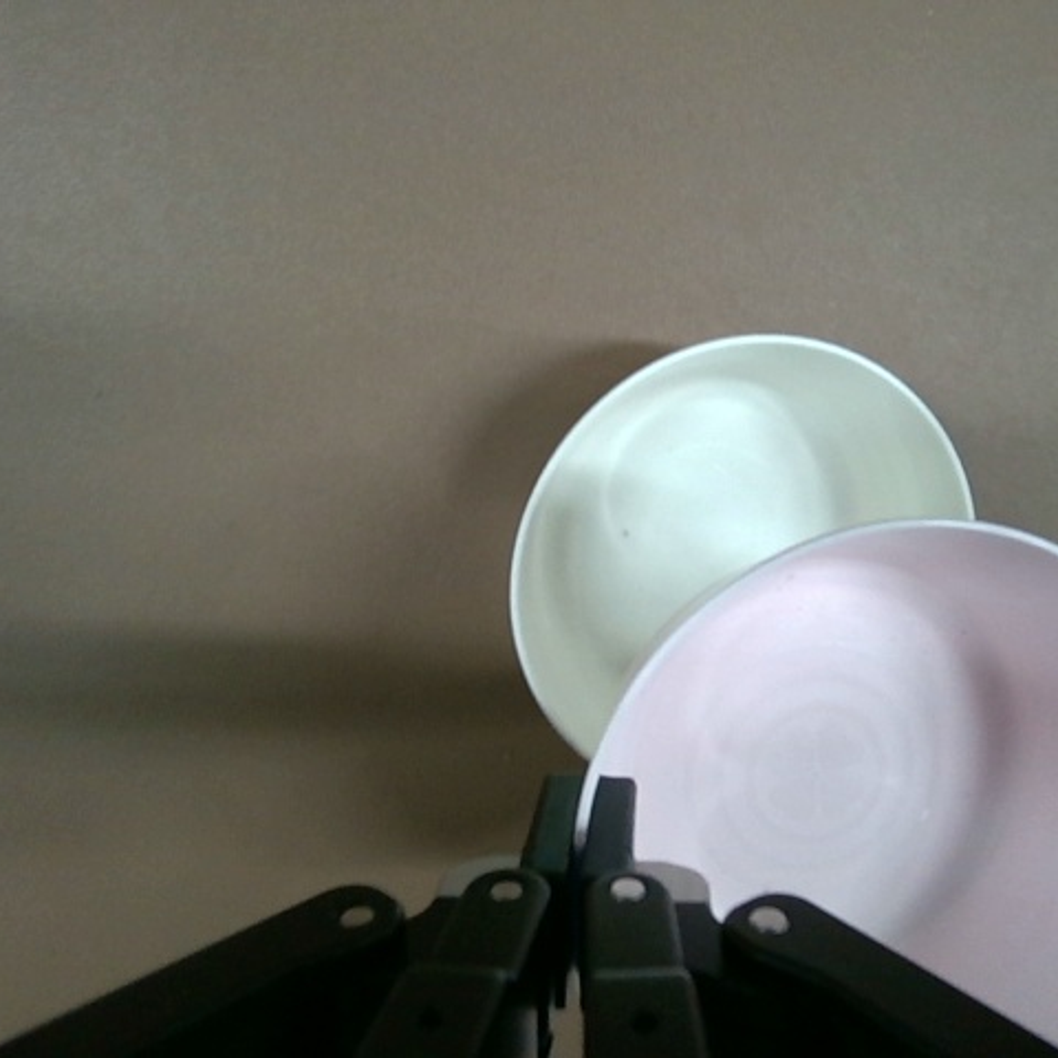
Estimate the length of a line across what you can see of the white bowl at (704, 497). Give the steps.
True span ≈ 10.9 cm
Edges: (512, 627), (903, 384)
Apparent span = √((903 - 512)² + (627 - 384)²) = 460 px
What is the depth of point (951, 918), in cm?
17.8
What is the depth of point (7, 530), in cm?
20.7
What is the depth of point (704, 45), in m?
0.215
